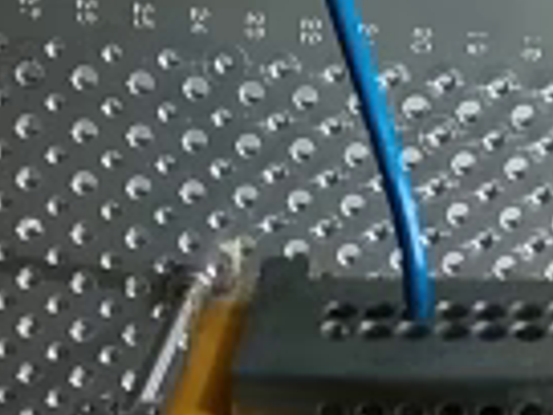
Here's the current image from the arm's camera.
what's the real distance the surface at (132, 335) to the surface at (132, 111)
9.1 centimeters

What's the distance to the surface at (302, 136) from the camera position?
45.2 centimeters

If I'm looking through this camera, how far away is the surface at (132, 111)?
45.6 centimeters

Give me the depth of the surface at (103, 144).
46.1 centimeters

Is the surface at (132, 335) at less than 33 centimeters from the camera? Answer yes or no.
no

